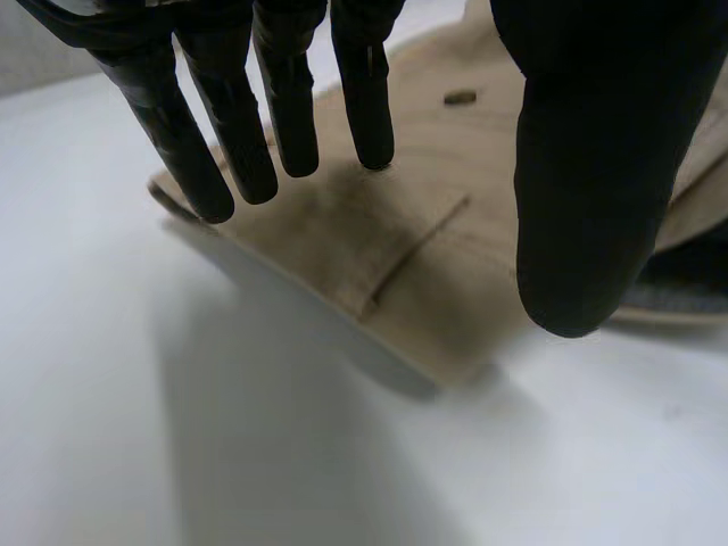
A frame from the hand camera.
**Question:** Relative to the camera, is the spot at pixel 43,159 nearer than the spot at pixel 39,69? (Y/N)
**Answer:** Y

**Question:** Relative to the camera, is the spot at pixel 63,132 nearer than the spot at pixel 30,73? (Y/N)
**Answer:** Y

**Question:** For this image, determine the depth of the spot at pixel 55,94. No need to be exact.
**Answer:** 0.57 metres

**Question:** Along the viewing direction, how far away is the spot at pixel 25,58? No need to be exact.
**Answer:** 0.59 metres

